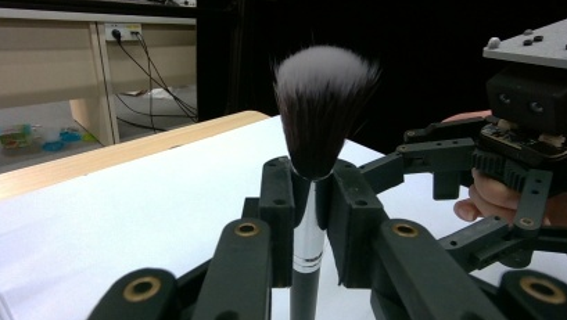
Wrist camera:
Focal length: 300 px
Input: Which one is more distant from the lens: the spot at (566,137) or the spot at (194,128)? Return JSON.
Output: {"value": "spot at (194,128)"}
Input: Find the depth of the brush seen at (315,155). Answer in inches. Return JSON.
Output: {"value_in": 3}
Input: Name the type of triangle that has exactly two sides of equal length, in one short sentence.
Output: It is called an isosceles triangle.
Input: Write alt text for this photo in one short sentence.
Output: A dark robotic gripper holds a fluffy brush upright above a table.
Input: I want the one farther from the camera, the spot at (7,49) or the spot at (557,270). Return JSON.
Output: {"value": "spot at (7,49)"}
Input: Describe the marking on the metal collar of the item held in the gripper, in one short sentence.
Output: The shiny collar has thin ring-shaped lines running around it.
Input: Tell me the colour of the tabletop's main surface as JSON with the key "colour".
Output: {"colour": "white"}
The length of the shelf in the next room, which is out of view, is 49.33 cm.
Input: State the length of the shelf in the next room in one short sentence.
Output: The shelf in the next room is 49.33 cm long.
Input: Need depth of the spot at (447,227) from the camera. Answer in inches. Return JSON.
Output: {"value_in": 15}
